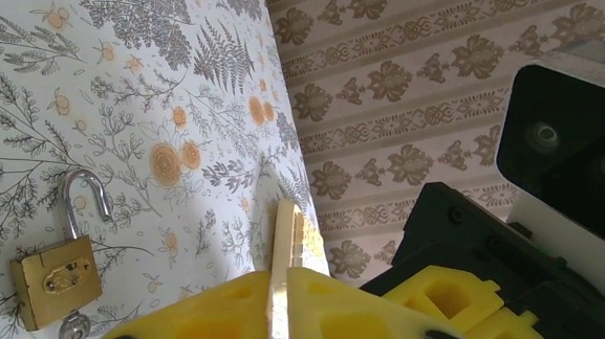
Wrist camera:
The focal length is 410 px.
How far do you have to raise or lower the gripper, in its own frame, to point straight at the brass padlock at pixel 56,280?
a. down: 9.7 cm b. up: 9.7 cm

a

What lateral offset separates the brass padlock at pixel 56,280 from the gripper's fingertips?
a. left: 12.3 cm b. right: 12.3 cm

a

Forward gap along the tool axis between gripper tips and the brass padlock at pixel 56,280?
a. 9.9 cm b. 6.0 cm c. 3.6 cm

a

